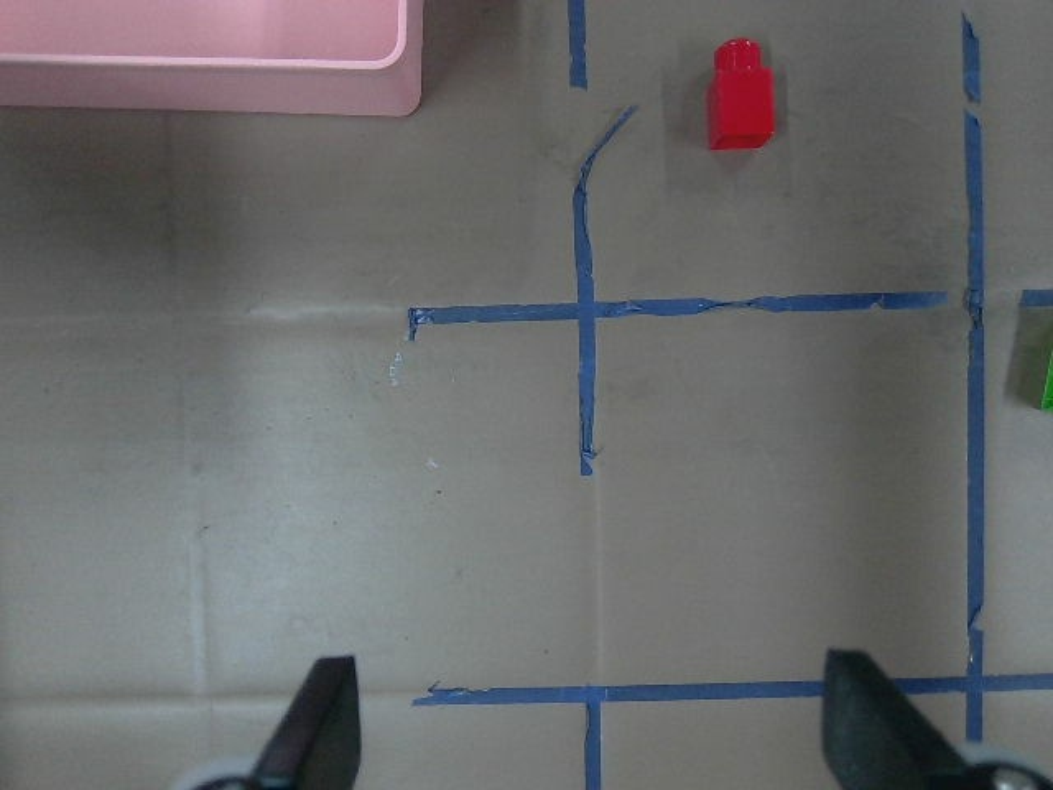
Distance between the pink box at pixel x=196, y=88 and the tabletop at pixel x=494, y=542 please
(Unit: cm) No need to be exact. Number only.
Answer:
31
What's the real length of the red brick, longest dimension? (Unit: cm) No need to be exact. Number only.
Answer:
6
Distance from camera: which is greater, the pink box or the tabletop?
Answer:
tabletop
Estimate the red brick's real width, not how big it looks in the image. (Unit: cm) No need to be exact. Number only.
Answer:
4
What's the distance from my viewpoint to the red brick? (Unit: cm) No need to be exact. Number only.
Answer:
43
